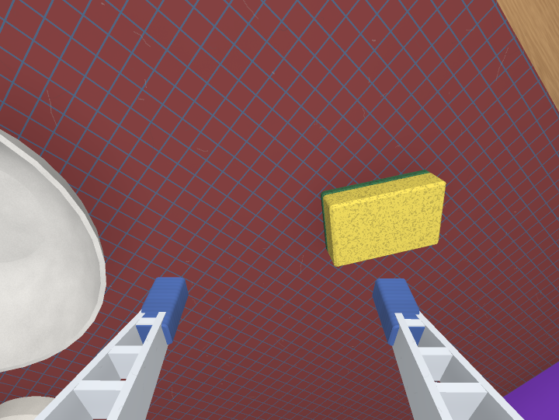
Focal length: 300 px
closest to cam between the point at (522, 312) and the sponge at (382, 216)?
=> sponge at (382, 216)
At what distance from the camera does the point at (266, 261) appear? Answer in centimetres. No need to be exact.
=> 26
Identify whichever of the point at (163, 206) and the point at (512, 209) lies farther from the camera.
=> point at (512, 209)
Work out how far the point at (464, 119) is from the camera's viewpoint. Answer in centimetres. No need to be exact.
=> 23
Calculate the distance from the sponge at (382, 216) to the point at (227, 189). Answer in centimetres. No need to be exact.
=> 12
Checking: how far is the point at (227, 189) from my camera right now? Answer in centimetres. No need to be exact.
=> 22
